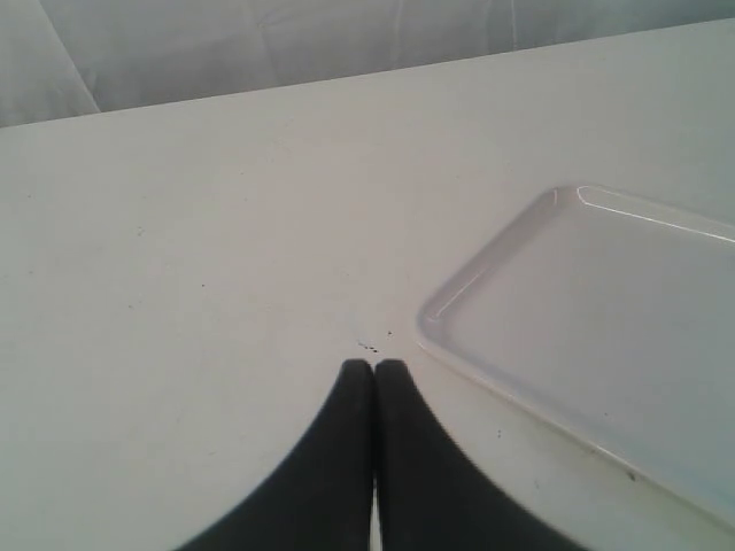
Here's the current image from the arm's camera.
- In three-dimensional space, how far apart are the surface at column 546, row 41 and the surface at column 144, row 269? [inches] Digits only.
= 22.5
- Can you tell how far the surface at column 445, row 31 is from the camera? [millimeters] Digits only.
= 725
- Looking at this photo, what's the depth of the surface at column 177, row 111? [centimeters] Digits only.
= 72.2
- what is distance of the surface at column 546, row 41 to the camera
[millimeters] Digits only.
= 732
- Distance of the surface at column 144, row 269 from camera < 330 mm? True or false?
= False
